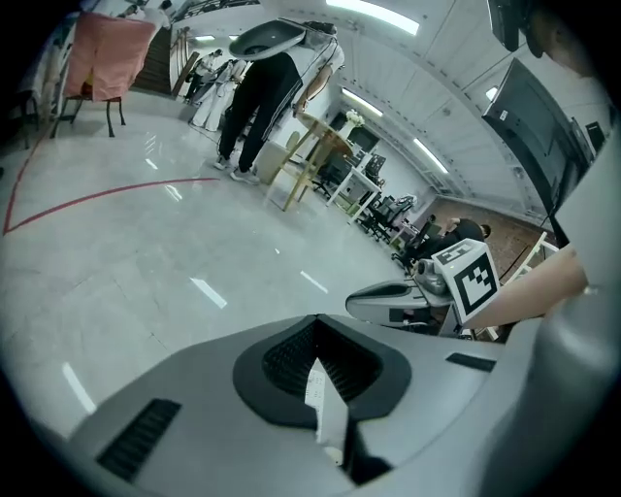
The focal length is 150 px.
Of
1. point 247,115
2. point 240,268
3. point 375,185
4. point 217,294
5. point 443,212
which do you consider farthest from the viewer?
point 443,212

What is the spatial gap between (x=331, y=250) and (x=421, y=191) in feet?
16.754

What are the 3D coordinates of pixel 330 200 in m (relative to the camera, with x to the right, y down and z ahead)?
(0.290, -0.719, 2.393)

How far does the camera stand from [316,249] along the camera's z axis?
103.1cm

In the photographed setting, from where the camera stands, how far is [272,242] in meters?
0.776

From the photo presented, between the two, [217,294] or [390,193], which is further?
[390,193]

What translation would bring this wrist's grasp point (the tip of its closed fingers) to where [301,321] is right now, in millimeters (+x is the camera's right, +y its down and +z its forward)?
(-16, 1, -16)

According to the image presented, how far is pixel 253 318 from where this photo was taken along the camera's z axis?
416mm

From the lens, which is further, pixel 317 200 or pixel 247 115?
pixel 317 200

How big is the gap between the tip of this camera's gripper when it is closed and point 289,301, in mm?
492

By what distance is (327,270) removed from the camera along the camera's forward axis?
914 millimetres

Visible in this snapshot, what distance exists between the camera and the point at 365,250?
1832mm

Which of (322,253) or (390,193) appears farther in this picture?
(390,193)

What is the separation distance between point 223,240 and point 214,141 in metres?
1.963

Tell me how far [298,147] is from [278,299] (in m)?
1.289

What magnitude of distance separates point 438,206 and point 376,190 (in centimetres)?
386.0

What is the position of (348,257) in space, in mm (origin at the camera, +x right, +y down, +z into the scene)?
(323, 130, 1297)

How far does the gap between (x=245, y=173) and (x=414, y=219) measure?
542.4 cm

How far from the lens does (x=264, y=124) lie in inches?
33.30

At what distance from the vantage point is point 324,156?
4.166 ft

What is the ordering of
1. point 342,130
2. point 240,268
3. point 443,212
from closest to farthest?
1. point 240,268
2. point 342,130
3. point 443,212

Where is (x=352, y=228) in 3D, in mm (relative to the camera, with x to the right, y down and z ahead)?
(654, -243, 2366)

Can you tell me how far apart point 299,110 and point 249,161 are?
0.541 m

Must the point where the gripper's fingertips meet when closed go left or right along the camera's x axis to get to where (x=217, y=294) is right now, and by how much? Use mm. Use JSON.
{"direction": "left", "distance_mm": 305}

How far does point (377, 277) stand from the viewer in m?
1.406

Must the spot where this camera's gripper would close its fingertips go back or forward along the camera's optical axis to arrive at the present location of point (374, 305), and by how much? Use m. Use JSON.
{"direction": "forward", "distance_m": 0.055}

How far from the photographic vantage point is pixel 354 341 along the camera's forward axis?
0.215 feet
